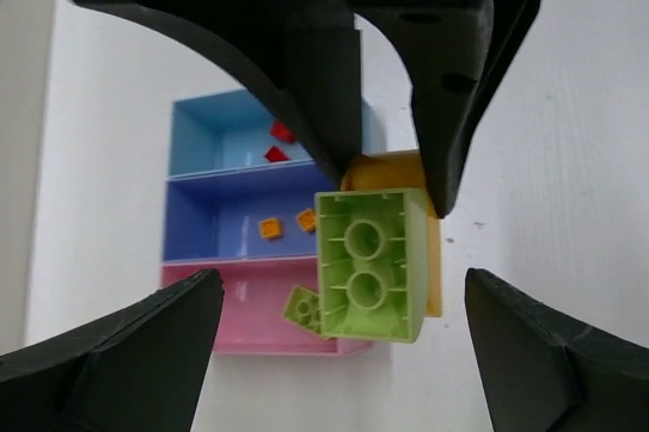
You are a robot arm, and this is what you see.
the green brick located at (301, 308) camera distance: 401 millimeters
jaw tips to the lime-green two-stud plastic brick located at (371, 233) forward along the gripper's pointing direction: 14 millimeters
